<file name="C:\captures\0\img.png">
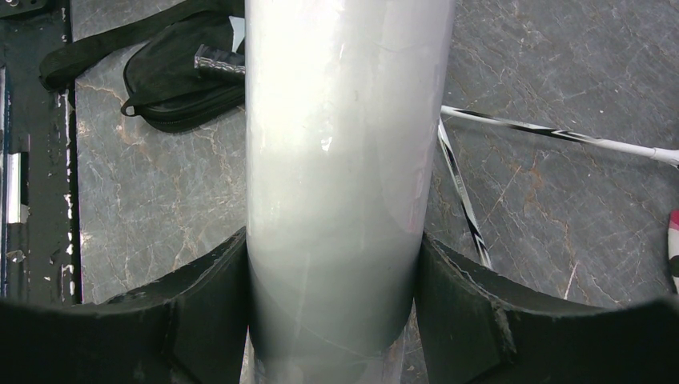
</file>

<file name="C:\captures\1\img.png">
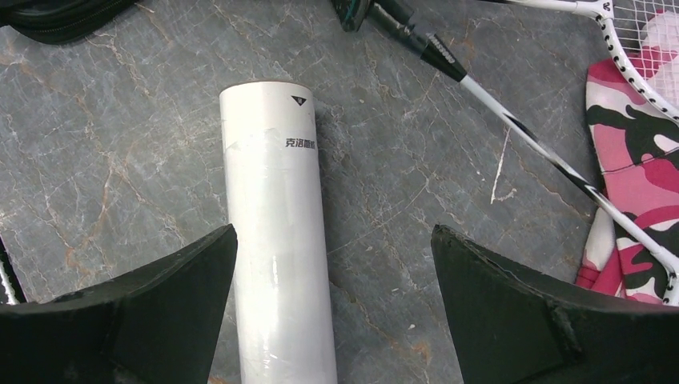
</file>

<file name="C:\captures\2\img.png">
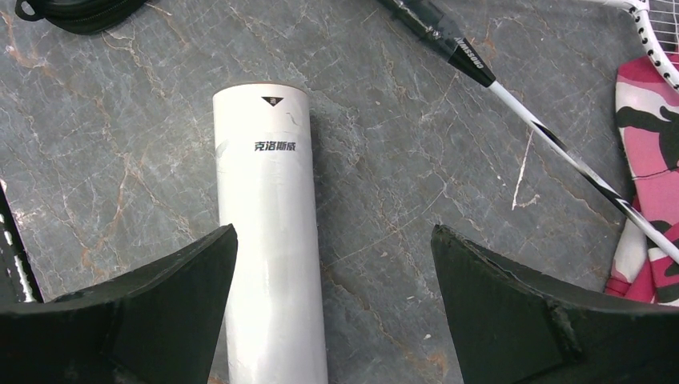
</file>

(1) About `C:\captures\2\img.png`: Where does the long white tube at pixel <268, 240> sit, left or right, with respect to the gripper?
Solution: Left.
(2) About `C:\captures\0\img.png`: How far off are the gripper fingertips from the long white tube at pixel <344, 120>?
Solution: 71 mm.
